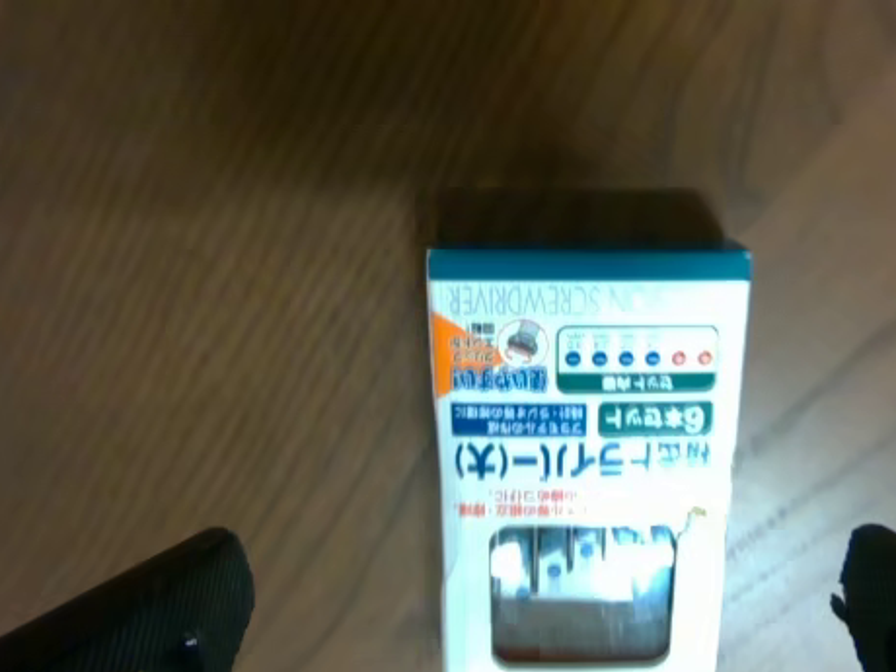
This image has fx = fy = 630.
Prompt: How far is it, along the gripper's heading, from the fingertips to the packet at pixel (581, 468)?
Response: 0.056m

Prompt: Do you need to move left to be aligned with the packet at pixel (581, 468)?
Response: no

